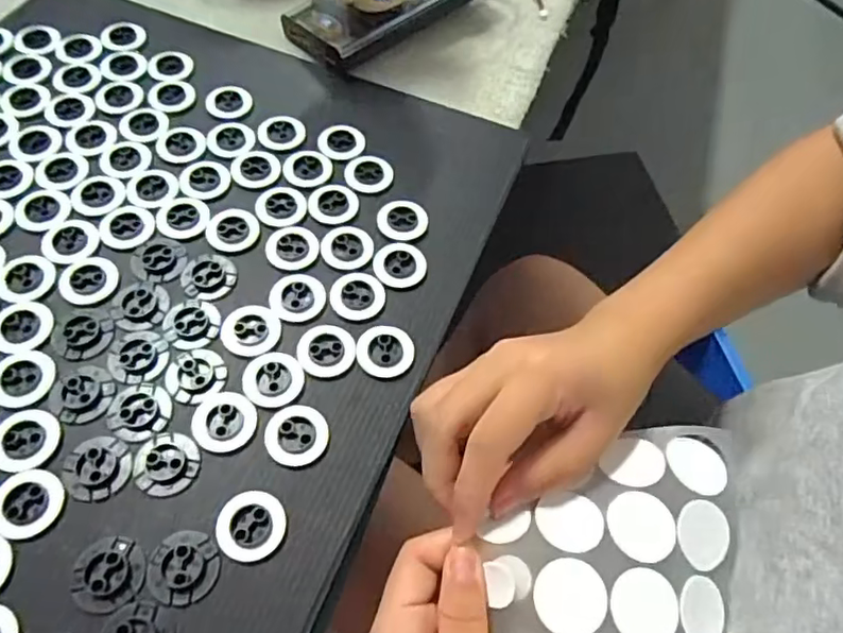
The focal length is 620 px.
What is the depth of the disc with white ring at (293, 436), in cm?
28.5
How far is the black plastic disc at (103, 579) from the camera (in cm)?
24.8
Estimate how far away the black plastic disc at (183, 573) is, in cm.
25.2
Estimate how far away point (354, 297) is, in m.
0.323
